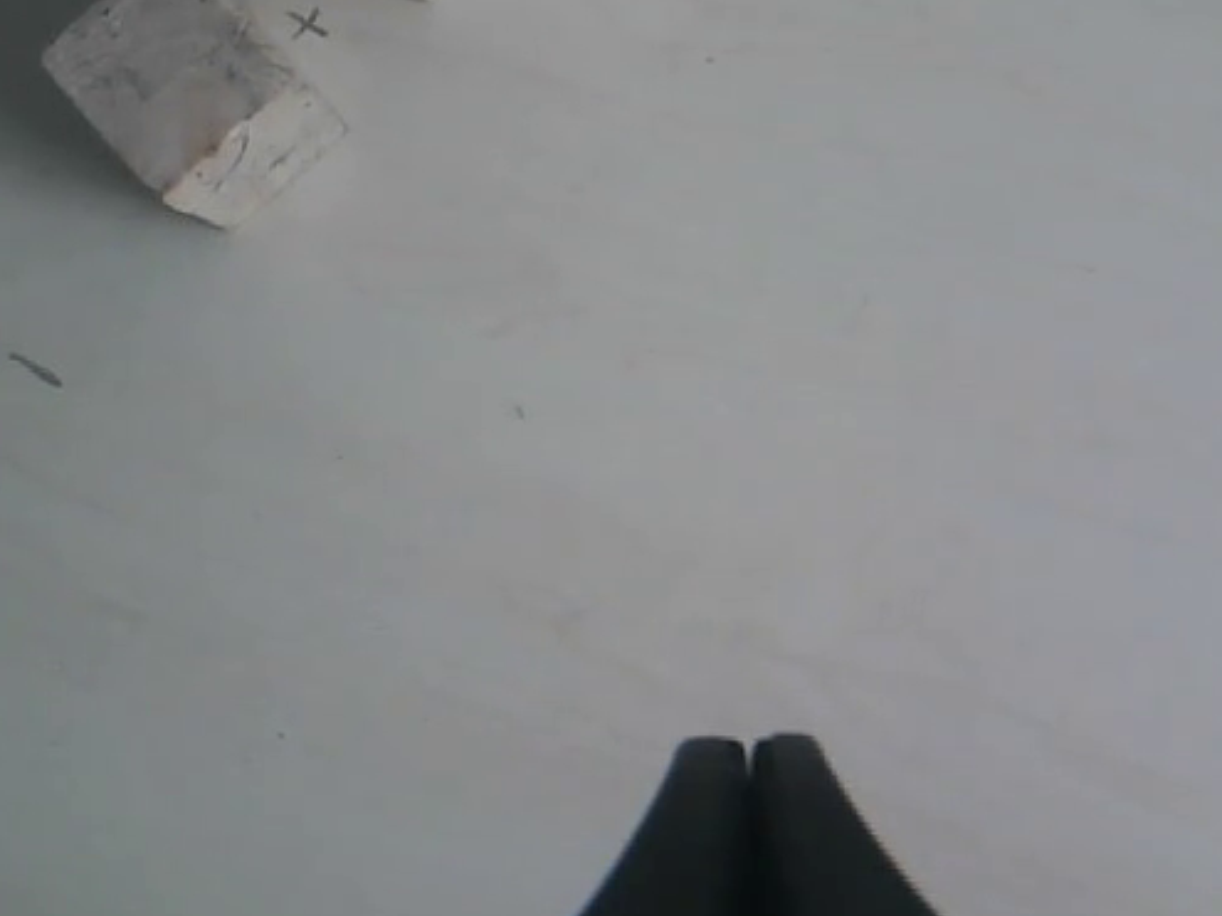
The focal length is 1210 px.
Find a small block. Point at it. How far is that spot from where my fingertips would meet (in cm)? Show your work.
Where the fingertips would meet: at (749, 832), depth ~ 12.0 cm
Small block: at (198, 99), depth ~ 25.7 cm
Ahead = object depth - fingertip depth = 25.7 - 12.0 = 13.7 cm
Right of the fingertips ~ -11.4 cm
Down from the fingertips ~ -11.5 cm
Distance = sqrt(ahead**2 + right**2 + down**2) = sqrt(13.7**2 + (-11.4)**2 + (-11.5)**2) = 21.2 cm
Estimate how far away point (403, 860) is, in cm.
30.5
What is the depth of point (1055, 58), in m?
0.301
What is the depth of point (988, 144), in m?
0.302
